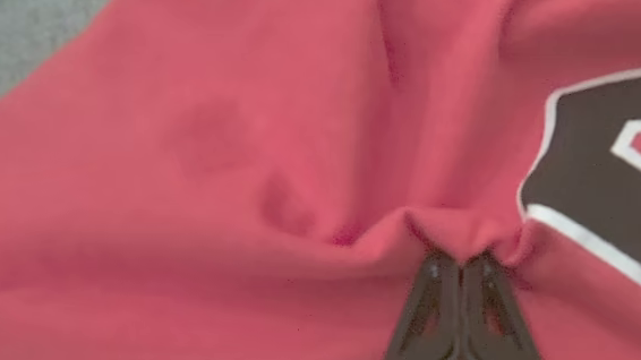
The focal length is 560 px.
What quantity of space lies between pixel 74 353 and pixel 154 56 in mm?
55

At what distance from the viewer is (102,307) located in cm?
10.5

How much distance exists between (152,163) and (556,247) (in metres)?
0.07

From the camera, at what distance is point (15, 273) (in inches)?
4.31

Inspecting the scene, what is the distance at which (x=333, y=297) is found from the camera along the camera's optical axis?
96mm

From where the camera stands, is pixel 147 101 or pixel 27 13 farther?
pixel 27 13

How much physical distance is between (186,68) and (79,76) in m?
0.02

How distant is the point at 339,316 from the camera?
95mm

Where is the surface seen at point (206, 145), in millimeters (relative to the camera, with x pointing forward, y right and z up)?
(106, -19, 6)

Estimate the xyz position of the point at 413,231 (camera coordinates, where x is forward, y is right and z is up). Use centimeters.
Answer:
(9.4, 1.6, -0.9)

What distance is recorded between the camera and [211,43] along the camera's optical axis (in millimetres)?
113

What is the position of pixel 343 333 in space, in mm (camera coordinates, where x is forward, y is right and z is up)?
(94, 4, -26)

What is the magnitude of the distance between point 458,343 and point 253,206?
0.04 m

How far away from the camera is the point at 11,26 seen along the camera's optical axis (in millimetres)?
142

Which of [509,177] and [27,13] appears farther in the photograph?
[27,13]

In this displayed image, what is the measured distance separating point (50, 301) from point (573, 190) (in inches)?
3.68

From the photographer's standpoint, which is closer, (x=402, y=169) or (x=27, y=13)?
(x=402, y=169)

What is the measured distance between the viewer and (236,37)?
112 mm

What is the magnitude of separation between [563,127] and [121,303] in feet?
0.28

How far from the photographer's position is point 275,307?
3.85 inches

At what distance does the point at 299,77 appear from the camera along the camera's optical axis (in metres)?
0.10
